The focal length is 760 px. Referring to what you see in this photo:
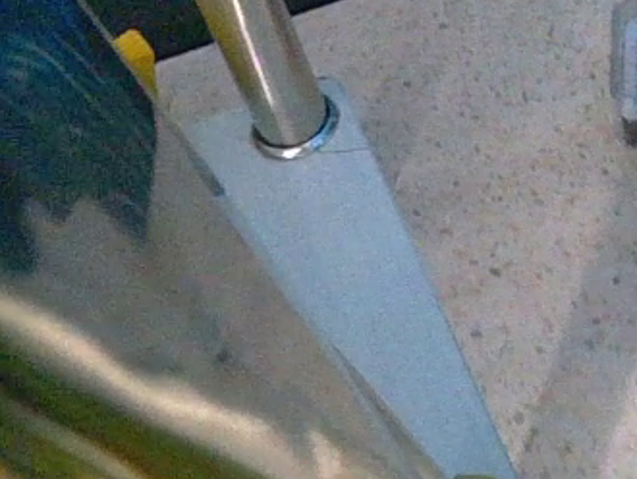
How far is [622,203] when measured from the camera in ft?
0.930

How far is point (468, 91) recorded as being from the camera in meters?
0.336

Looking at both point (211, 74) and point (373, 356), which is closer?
point (373, 356)

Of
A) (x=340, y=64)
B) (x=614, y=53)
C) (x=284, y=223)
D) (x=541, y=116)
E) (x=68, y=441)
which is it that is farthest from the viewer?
(x=340, y=64)

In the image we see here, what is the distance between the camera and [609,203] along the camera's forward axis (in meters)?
0.285

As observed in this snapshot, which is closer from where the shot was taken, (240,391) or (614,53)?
(240,391)

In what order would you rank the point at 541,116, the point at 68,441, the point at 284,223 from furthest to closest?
the point at 541,116
the point at 284,223
the point at 68,441

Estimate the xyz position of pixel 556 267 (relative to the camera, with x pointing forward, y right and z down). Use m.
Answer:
(0.276, 0.089, 0.010)

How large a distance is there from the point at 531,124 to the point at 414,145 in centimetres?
5.1

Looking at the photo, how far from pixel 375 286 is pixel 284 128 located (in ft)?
0.202

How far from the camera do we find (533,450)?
0.243 m

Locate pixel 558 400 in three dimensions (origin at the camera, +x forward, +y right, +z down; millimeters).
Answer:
(249, 81, 54)

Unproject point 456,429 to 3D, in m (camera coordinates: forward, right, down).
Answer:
(0.191, 0.035, 0.049)

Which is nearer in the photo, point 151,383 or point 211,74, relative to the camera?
point 151,383

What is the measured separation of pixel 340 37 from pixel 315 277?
0.194m

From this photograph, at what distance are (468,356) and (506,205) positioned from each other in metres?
0.067

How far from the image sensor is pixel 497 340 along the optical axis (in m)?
0.267

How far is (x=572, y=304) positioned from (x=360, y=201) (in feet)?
0.296

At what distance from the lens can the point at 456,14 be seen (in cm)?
36.6

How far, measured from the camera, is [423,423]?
0.191 metres

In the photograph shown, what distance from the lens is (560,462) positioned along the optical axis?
0.782 feet

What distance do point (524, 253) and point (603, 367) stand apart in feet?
0.176

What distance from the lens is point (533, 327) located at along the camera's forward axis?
26.6 cm
